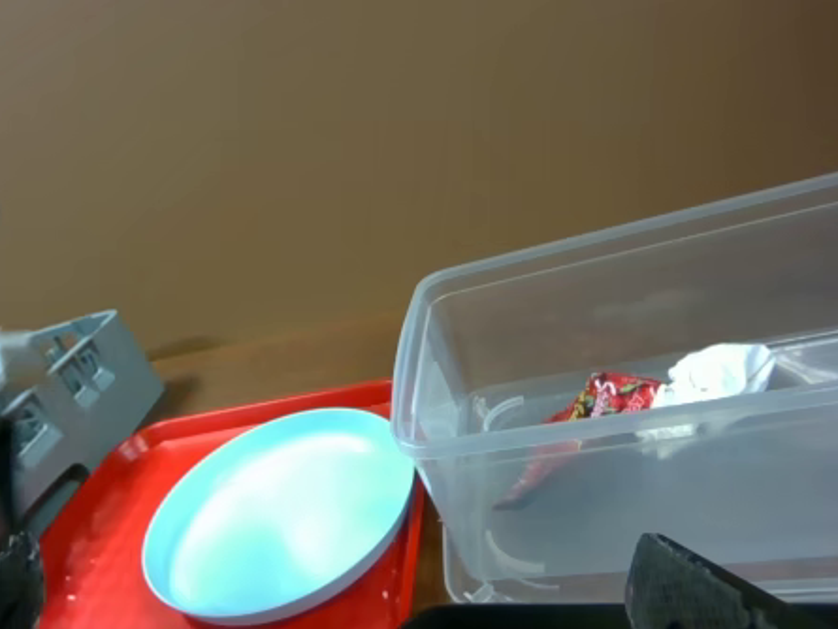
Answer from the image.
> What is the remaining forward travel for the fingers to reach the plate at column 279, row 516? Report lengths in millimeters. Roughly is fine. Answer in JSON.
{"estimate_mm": 243}
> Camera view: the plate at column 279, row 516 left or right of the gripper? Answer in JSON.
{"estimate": "left"}
